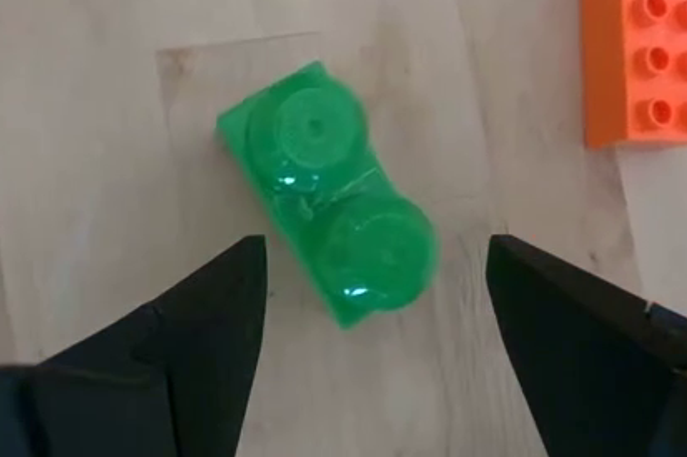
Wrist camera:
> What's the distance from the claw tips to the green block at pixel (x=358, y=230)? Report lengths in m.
0.012 m
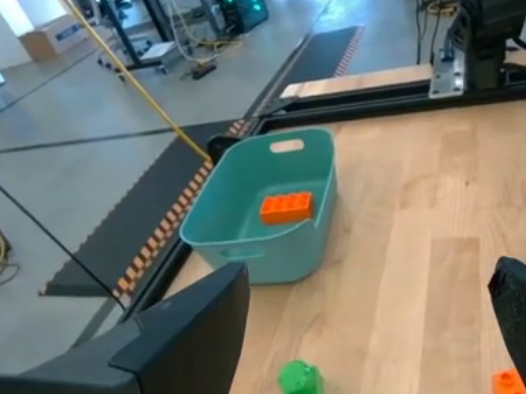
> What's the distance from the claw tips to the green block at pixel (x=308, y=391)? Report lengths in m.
0.259 m
